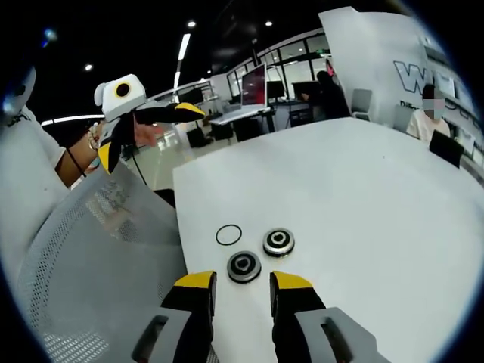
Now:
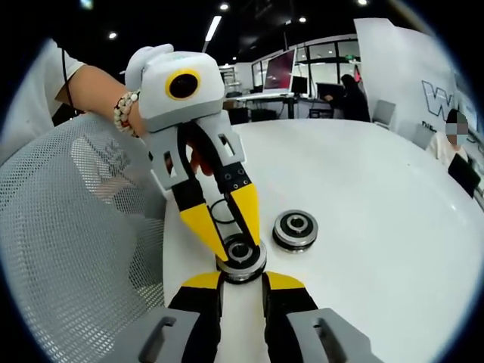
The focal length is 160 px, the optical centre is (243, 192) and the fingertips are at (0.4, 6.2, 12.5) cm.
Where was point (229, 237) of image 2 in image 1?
[234, 255]
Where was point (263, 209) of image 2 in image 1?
[253, 230]
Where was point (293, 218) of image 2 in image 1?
[275, 235]
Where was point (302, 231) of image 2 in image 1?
[282, 243]
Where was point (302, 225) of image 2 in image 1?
[282, 239]
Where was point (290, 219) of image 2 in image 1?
[273, 236]
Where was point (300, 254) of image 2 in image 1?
[286, 258]
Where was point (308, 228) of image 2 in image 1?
[286, 240]
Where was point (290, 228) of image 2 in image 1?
[274, 243]
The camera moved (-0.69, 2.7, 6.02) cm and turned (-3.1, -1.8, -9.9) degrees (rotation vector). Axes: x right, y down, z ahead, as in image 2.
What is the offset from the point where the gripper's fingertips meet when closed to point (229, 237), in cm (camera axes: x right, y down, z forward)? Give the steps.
Match in image 1: (234, 255)
Lens distortion: small
Without the rotation = (234, 255) rotated by (3.1, 1.8, 9.9) degrees = (229, 243)
Disparity in y = 243 - 237 = 6 px, too small to triangulate
Estimated depth: about 13.1 cm
Right of the camera: about -1.2 cm
Down from the camera: about 3.9 cm
From the fingertips = (right, down, depth) - fingertips = (-1.2, 3.9, 13.1) - (0.4, 6.2, 12.5) = (-1.6, -2.3, 0.6) cm
Between the fingers? no
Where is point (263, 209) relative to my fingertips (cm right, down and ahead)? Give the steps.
Match in image 1: (253, 230)
Lens distortion: small
Without the rotation = (253, 230) rotated by (3.1, 1.8, 9.9) degrees = (252, 223)
Disparity in y = 223 - 209 = 14 px
Pixels from centre = 223 - 192 = 31 px
Depth = (focal length * move down - pixels from centre * move ahead) / disparity = (160 * 2.7 - 31 * 6.02) / 14 = (432 - 186.62) / 14 = 245.38 / 14 = 17.5 cm
Right of the camera = (x - centre x) * depth / focal length = (263 - 243) * 17.5 / 160 = 2.2 cm
Down from the camera = (y - centre y) * depth / focal length = (209 - 192) * 17.5 / 160 = 1.9 cm
From the fingertips = (right, down, depth) - fingertips = (2.2, 1.9, 17.5) - (0.4, 6.2, 12.5) = (1.8, -4.3, 5.0) cm
Between the fingers? no
